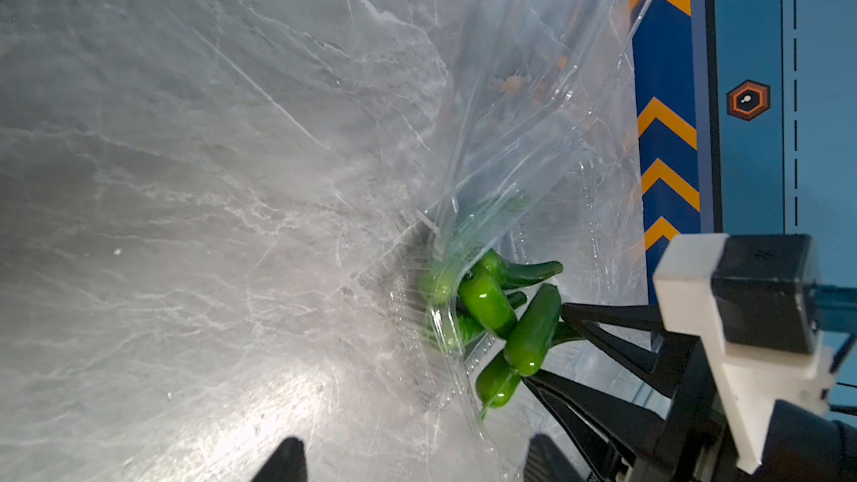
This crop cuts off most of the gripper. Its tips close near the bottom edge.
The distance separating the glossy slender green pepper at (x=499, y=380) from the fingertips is 17.0 centimeters.
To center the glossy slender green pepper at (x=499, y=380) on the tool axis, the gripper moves 4.9 centimeters to the right and 10.6 centimeters down.
